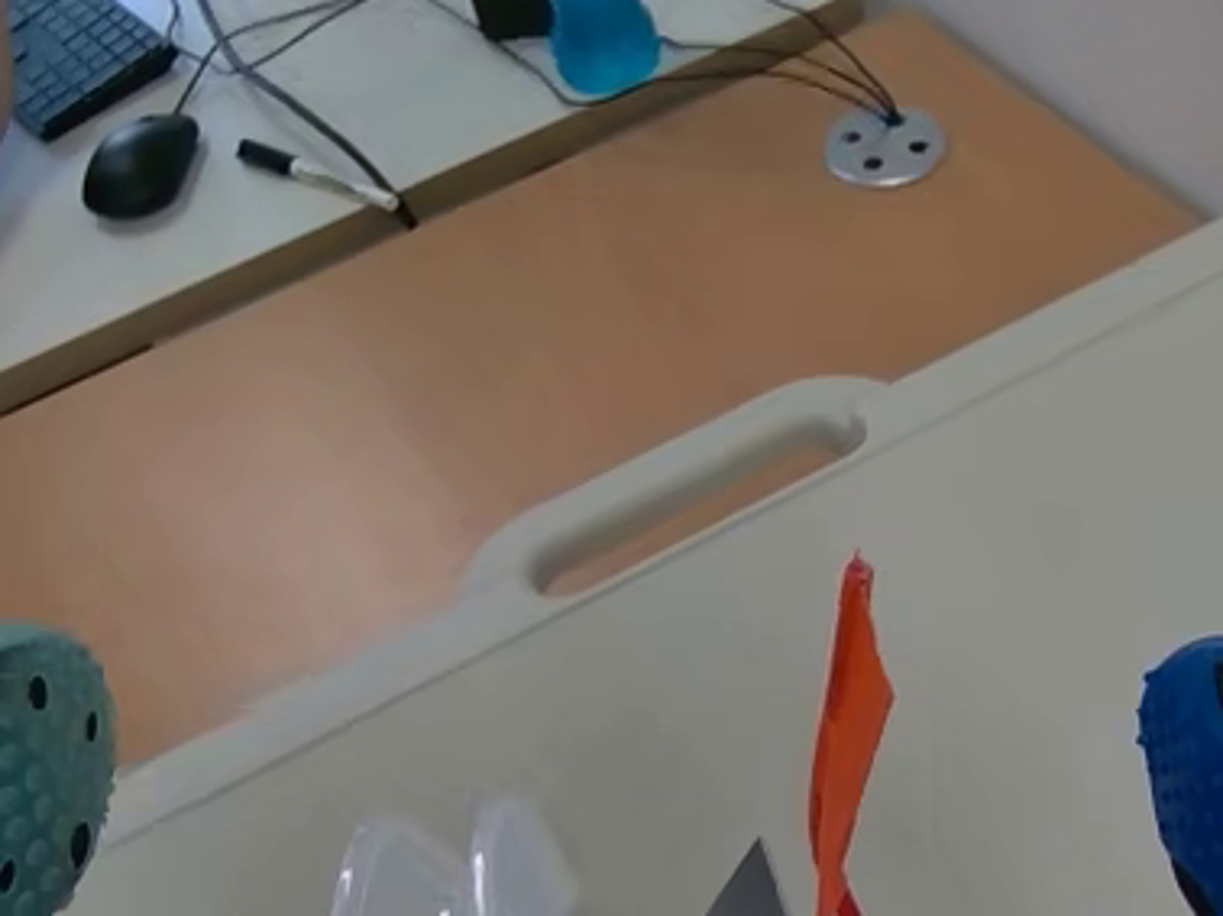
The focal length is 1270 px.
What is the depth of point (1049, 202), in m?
0.72
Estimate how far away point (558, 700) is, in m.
0.31
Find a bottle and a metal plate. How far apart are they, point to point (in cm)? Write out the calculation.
Bottle: at (606, 43), depth ≈ 80.3 cm
Metal plate: at (871, 153), depth ≈ 76.2 cm
Difference in the image plane ≈ 18.6 cm
Depth difference = 80.3 − 76.2 = 4.1 cm
Straight-line distance = √(difference in the image plane² + depth difference²) = √(18.6² + 4.1²) = 19.0 cm
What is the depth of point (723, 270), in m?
0.72
